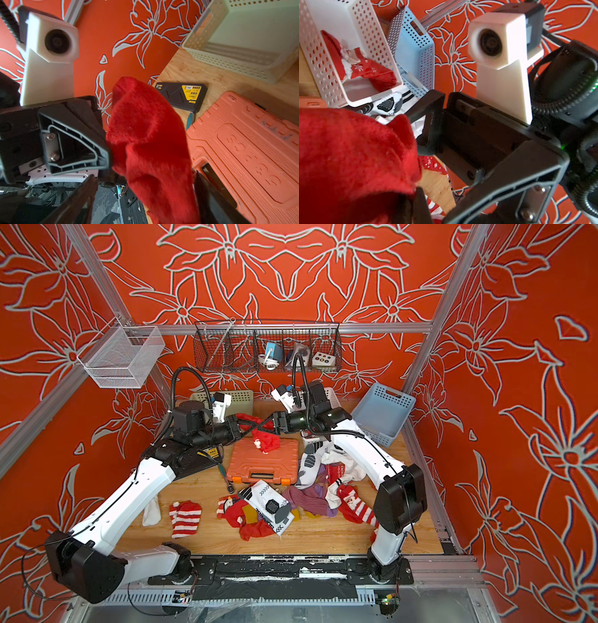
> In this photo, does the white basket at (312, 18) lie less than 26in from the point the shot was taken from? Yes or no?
yes
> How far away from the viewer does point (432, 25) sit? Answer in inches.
around 32.4in
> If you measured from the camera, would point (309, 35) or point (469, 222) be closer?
point (469, 222)
